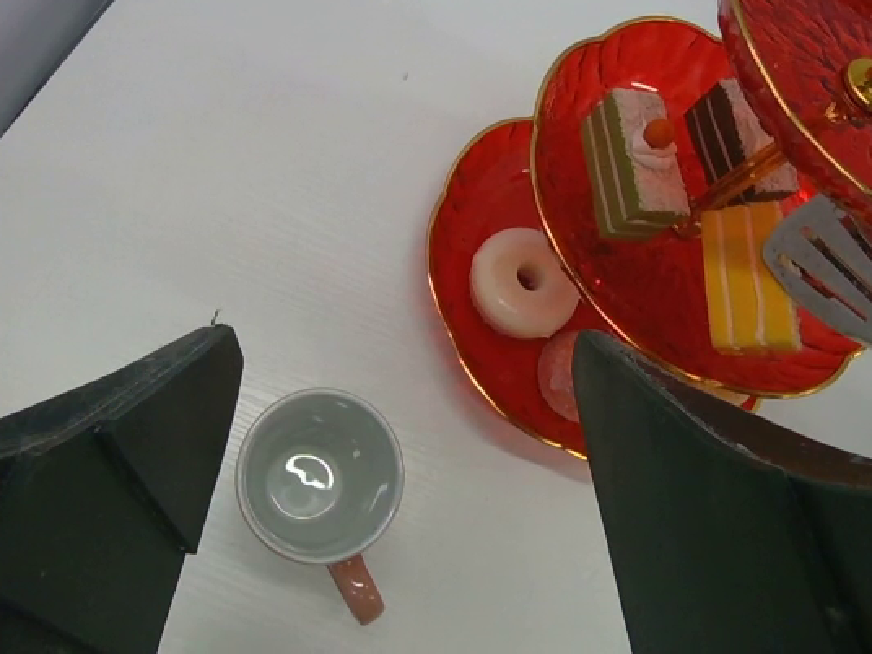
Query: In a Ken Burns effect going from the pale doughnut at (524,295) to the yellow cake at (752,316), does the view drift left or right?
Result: right
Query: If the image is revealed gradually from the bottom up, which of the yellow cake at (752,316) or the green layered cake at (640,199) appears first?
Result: the yellow cake
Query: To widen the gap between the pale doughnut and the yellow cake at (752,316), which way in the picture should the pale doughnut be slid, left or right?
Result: left
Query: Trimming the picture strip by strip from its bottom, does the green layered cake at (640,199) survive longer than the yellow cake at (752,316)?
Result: yes
